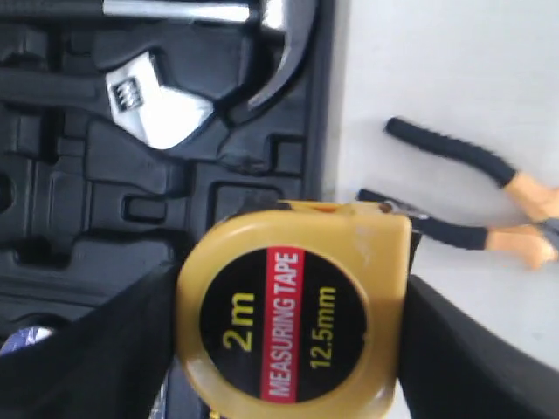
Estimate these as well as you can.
I want to know how far the hammer @ (x=274, y=16) is from the camera.
8.7in
in the picture how much farther away the wrench @ (x=153, y=105) is than the yellow tape measure @ (x=293, y=289)
4.9in
Depth ordering question: point (x=275, y=220) in front of point (x=216, y=207) relative to the camera?
yes
Point (x=327, y=96): less than 20in from camera?
yes
Length of the straight line joining the yellow tape measure @ (x=293, y=289) and the hammer @ (x=274, y=16)?
6.4in
does the camera sit more than 5.4in from point (x=465, y=117)
yes
Give the depth of point (x=40, y=207) relative to the camera.
10.2in
